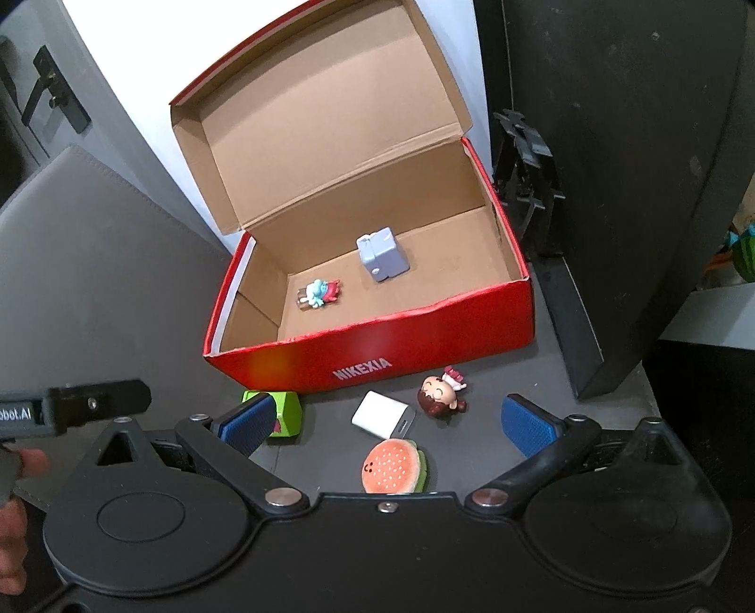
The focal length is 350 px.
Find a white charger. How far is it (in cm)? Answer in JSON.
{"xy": [383, 415], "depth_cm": 31.3}
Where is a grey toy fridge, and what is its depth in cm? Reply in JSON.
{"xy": [382, 252], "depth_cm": 40.3}
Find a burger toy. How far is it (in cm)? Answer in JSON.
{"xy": [394, 467], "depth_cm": 26.2}
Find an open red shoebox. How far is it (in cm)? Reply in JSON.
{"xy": [377, 359], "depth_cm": 31.8}
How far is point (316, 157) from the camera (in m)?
0.395
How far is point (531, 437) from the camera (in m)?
0.104
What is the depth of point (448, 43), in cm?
33.9
